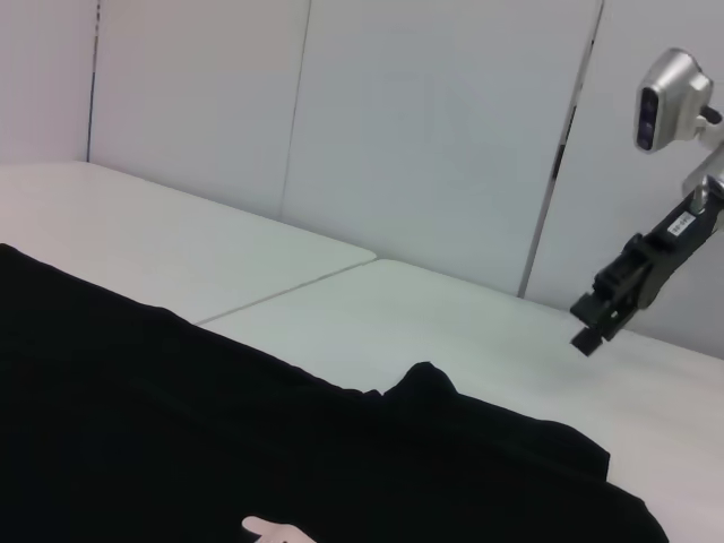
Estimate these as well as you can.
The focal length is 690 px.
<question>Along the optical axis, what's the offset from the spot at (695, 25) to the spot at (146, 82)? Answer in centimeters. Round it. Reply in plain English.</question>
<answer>by 37 centimeters</answer>
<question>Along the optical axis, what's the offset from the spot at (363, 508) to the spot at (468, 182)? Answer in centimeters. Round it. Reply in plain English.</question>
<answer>by 50 centimeters</answer>
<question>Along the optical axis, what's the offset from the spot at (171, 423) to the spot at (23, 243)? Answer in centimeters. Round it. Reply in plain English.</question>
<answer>by 30 centimeters</answer>
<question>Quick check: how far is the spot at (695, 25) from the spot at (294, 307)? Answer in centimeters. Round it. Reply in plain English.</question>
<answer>Somewhere around 53 centimeters.</answer>
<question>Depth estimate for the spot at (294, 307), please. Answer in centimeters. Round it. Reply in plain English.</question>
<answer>72 centimeters or so.</answer>
